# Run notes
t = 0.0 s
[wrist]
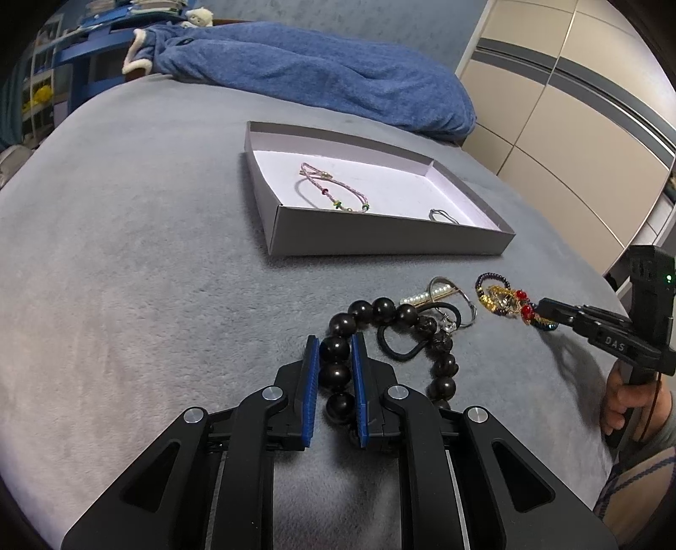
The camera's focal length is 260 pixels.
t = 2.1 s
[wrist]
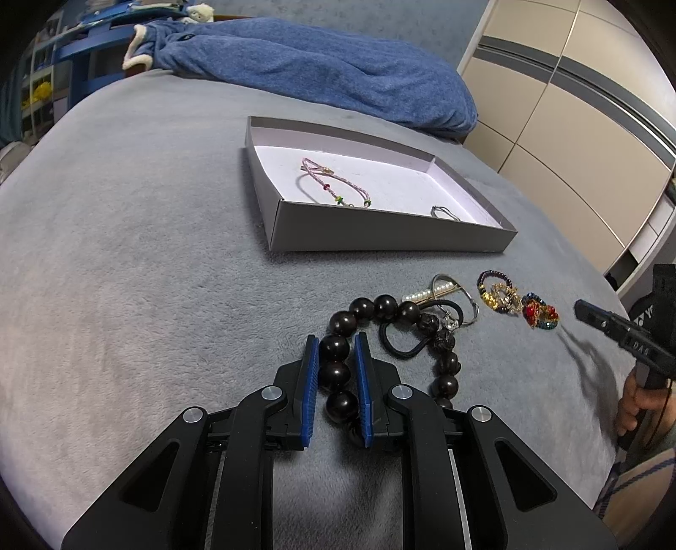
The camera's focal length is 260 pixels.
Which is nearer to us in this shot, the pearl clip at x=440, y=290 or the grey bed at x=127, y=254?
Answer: the grey bed
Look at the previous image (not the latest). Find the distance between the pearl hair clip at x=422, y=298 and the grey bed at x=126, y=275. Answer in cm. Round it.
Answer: 19 cm
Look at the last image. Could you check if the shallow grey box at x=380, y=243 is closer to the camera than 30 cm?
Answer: yes
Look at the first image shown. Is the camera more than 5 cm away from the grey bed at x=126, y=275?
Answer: yes
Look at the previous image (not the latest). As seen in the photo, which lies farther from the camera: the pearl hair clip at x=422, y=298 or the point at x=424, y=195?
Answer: the point at x=424, y=195
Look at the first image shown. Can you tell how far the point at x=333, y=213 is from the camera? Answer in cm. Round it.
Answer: 14 cm
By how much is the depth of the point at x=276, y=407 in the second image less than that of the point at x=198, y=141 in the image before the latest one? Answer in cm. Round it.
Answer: 18 cm
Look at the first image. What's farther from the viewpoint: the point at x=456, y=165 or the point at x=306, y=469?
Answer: the point at x=456, y=165
